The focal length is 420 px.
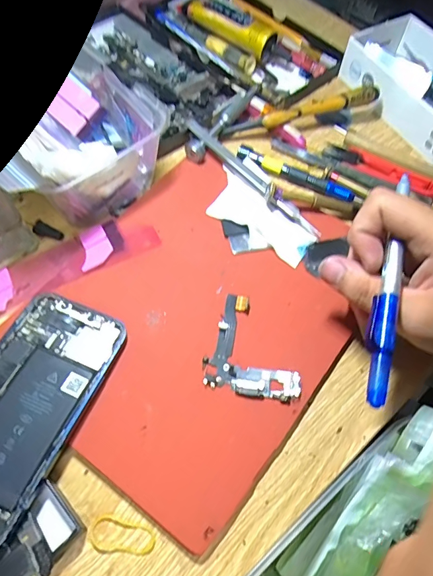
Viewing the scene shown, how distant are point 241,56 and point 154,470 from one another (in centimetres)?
39.0

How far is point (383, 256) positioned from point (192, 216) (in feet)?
0.503

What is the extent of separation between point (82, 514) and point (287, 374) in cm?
14.9

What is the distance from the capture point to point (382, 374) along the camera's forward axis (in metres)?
0.217

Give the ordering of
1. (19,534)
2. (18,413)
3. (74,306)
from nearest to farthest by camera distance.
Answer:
(19,534), (18,413), (74,306)

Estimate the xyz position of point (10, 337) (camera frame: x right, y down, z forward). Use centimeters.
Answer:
(-13.4, 3.2, 27.3)

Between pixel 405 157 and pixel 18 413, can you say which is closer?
pixel 18 413

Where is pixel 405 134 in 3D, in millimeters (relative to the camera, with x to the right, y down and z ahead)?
(178, -145, 398)

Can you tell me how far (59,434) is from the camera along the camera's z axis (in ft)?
0.799

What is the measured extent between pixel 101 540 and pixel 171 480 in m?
0.050

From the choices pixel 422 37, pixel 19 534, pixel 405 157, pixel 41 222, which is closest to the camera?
pixel 19 534

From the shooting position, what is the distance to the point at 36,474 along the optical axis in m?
0.231

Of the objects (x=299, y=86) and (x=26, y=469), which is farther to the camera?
(x=299, y=86)

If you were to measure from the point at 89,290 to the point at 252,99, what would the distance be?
0.799 ft

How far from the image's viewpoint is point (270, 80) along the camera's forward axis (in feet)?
1.396

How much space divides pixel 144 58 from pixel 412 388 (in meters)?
0.404

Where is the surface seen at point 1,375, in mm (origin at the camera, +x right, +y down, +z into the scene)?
(-133, 54, 258)

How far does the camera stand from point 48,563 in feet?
0.703

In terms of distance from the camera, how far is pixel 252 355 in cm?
28.3

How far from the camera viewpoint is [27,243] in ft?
1.065

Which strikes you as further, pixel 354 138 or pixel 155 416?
pixel 354 138

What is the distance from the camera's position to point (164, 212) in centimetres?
33.7

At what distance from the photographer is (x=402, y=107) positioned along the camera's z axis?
1.253 feet
